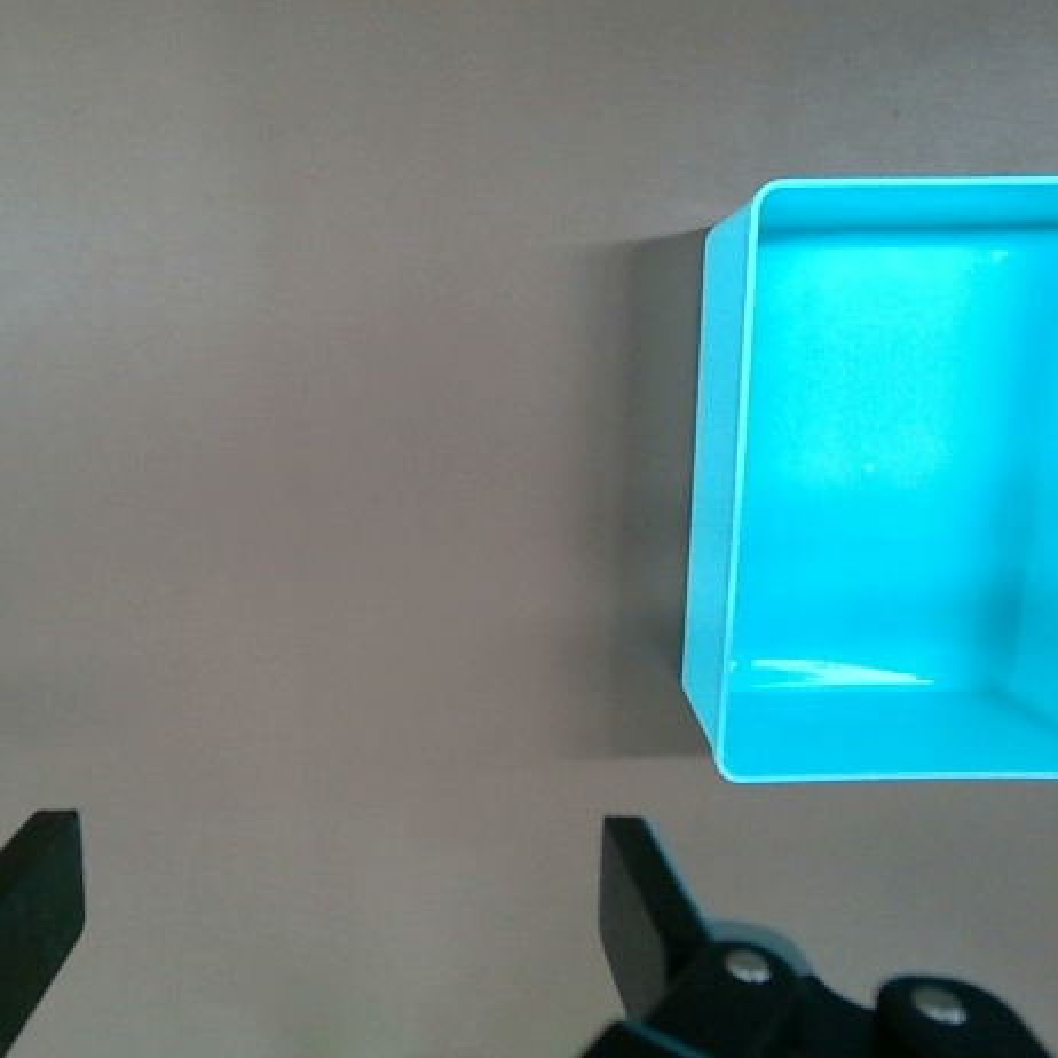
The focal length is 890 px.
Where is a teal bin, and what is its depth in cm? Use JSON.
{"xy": [914, 543], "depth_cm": 50.8}
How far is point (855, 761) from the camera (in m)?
0.450
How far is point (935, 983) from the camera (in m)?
0.100
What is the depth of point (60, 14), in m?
0.454
